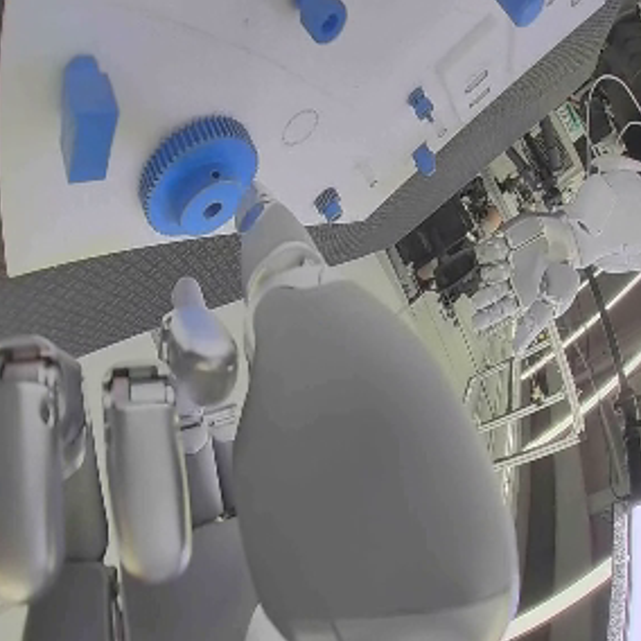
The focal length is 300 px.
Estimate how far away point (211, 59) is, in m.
0.09
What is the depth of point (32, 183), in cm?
9.0
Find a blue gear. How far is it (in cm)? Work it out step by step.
Position in the image: (197, 177)
Edge pixels: (151, 226), (245, 132)
Span in pixels = √((245 − 151)² + (226 − 132)²) = 133 px
Physical span ≈ 5.7 cm
Depth = focal length × physical span / span in pixels = 300 × 5.7 / 133 = 12.9 cm
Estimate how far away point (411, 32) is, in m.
0.12
